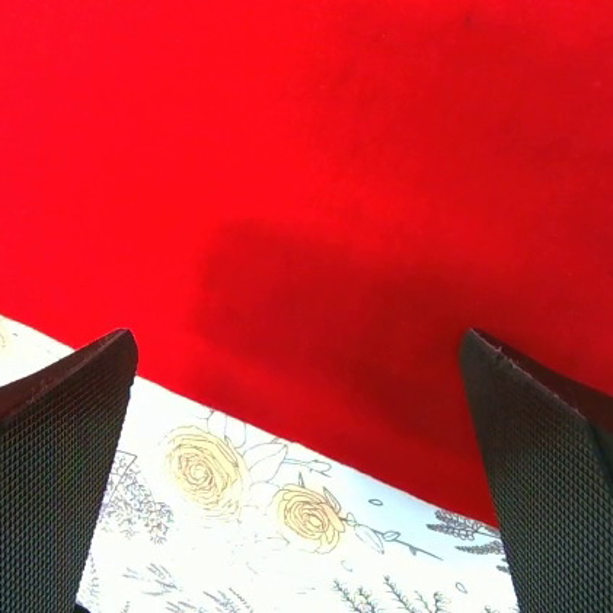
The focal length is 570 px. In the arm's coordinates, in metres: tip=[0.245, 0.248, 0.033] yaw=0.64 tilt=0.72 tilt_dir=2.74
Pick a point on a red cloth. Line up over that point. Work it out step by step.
Red cloth: at (296, 147)
Where the gripper would land: (326, 318)
Error right in the picture: about -0.009 m
Error up in the picture: about 0.048 m
Picture right, in the arm's axes = (cos(yaw), sin(yaw)) = (cos(0.64), sin(0.64)) = (0.802, 0.597)
Picture up, in the arm's axes = (-sin(yaw), cos(yaw)) = (-0.597, 0.802)
Move = error right * picture right + error up * picture up = -0.009 * (0.802, 0.597) + 0.048 * (-0.597, 0.802) = (-0.036, 0.033) m
Goal = tip + move = (0.245, 0.248) + (-0.036, 0.033) = (0.209, 0.281) m
Distance to move = sqrt((-0.036)^2 + 0.033^2) = 0.049 m
Lined up before the move (within 0.02 m)? 0.049 >= 0.02, so no
